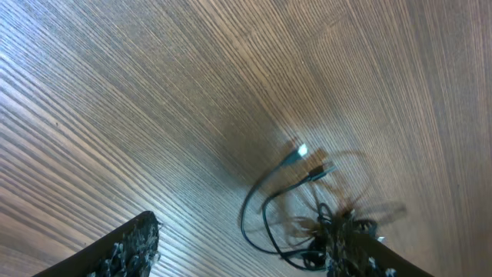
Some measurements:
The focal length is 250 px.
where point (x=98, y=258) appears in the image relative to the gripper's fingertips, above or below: below
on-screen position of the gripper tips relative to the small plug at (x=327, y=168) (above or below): below
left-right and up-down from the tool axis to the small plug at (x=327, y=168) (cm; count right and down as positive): [9, 8]
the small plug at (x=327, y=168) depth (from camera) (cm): 28
